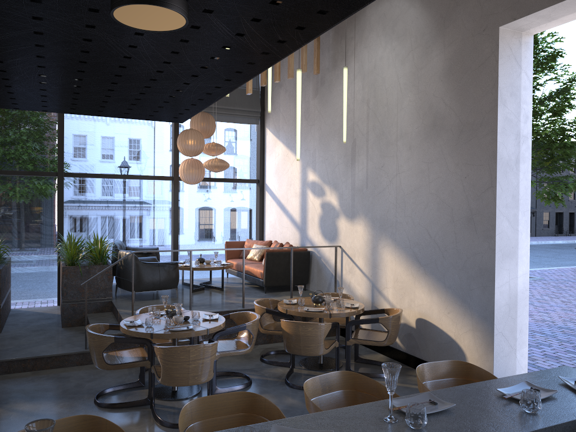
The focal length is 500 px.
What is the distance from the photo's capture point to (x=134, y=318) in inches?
213

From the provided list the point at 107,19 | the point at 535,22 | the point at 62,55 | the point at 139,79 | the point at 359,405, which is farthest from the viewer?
the point at 535,22

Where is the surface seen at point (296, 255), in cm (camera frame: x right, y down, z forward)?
(14, 67, 846)

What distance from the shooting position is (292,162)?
30.7 feet

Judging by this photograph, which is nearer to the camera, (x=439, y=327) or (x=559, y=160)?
(x=439, y=327)

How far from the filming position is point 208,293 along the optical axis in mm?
8313

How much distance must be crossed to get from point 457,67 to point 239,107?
18.3ft

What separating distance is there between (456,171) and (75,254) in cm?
552

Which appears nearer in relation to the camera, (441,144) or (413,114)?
(441,144)

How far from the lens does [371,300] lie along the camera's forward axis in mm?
7027

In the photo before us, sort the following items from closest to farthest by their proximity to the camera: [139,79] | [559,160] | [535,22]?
[139,79] → [535,22] → [559,160]

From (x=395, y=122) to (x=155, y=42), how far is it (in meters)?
5.85

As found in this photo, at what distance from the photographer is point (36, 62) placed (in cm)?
116

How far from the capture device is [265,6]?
83 cm

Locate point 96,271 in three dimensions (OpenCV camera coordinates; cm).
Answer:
(-288, 83, 751)

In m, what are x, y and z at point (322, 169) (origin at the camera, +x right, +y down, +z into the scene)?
(0.57, -0.77, 8.33)

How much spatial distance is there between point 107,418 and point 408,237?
3.95 meters

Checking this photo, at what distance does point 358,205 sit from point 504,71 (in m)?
2.86

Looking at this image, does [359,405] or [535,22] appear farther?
[535,22]

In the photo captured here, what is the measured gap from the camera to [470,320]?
536 cm

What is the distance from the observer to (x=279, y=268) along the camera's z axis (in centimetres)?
837

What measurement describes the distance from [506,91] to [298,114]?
85.4 inches

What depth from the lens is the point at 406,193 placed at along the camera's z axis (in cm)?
633
